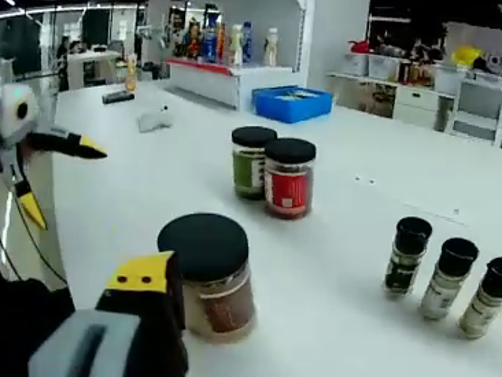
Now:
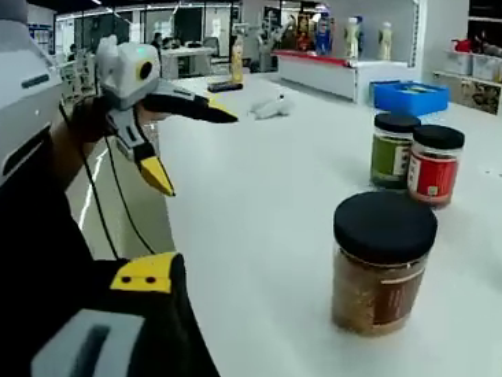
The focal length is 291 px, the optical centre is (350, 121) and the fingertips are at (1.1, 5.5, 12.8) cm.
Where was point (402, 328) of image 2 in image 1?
[250, 335]
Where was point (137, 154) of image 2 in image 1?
[18, 190]
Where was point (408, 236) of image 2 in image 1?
[218, 255]
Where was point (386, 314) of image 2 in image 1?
[222, 324]
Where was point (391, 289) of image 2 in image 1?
[214, 303]
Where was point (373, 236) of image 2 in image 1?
[187, 256]
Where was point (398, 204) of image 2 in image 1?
[218, 224]
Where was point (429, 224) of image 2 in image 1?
[241, 242]
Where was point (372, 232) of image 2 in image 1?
[186, 252]
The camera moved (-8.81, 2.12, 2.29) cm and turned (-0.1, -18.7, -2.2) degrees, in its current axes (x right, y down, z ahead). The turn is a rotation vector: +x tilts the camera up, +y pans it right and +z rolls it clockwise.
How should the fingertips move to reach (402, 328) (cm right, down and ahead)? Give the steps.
Match in image 1: (250, 335)
Lens distortion: too large to triangulate
Depth ≈ 23.0 cm
Right of the camera ≈ 5.2 cm
Down from the camera ≈ 20.5 cm
From the fingertips = (right, down, depth) - fingertips = (5.2, 20.5, 23.0) - (1.1, 5.5, 12.8) = (4.1, 15.0, 10.2) cm
Is that point where the fingertips would close? no
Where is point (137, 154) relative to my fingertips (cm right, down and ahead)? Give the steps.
Match in image 1: (18, 190)
Lens distortion: too large to triangulate
Depth ≈ 23.2 cm
Right of the camera ≈ -21.2 cm
Down from the camera ≈ 3.3 cm
From the fingertips = (right, down, depth) - fingertips = (-21.2, 3.3, 23.2) - (1.1, 5.5, 12.8) = (-22.3, -2.2, 10.4) cm
Is that point where the fingertips would close? no
